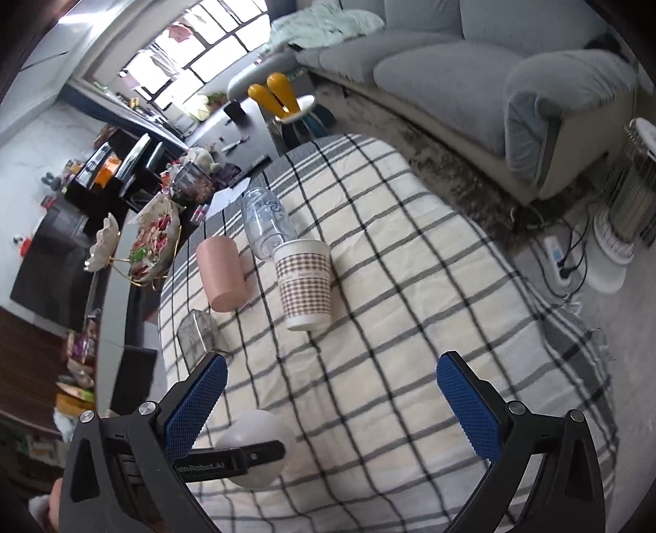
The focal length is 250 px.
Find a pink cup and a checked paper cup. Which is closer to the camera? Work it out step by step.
Pink cup: pixel (217, 254), depth ≈ 35.8 cm
Checked paper cup: pixel (301, 260), depth ≈ 27.7 cm
Comparison: 27.7 < 35.8
Closer: checked paper cup
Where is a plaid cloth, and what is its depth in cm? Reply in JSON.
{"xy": [383, 458], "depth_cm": 21.2}
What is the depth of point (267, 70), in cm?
161.1
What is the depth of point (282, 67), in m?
1.596
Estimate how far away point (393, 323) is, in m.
0.269
